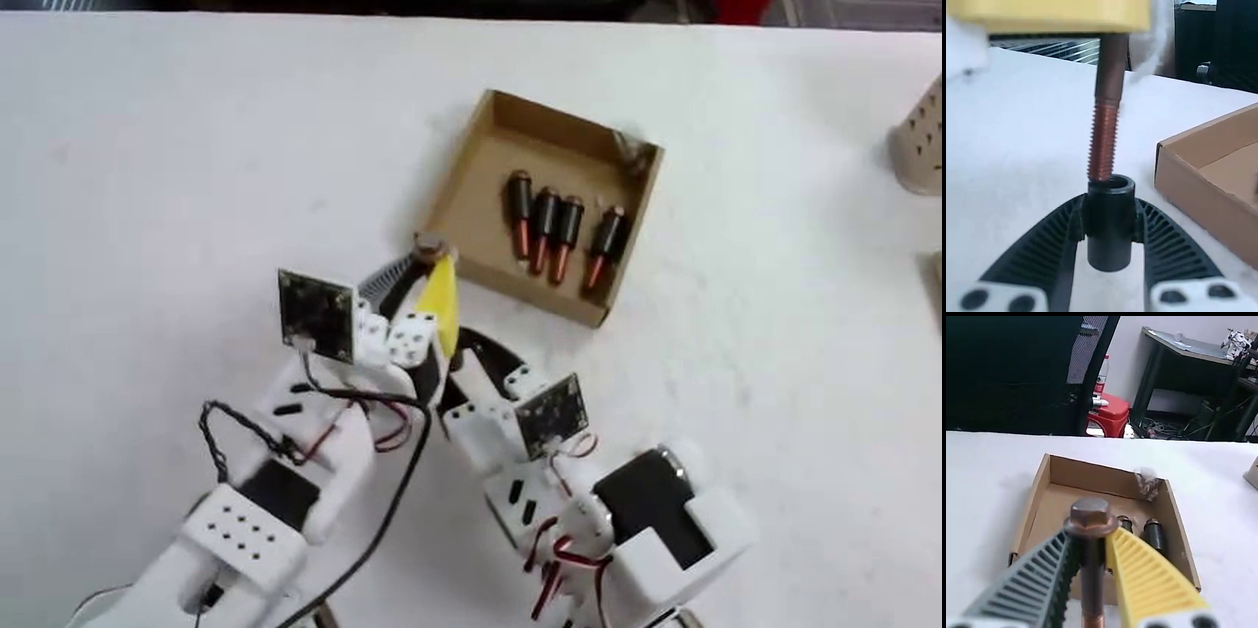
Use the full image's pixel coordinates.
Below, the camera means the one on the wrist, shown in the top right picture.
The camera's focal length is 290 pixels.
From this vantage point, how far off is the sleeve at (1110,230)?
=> 0.122 m
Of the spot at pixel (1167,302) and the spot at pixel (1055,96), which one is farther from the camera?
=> the spot at pixel (1055,96)
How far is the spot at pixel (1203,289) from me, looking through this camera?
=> 0.076 m
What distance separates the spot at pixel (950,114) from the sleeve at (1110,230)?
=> 0.362 m
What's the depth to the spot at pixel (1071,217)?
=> 0.113 m
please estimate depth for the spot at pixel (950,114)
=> 0.407 m
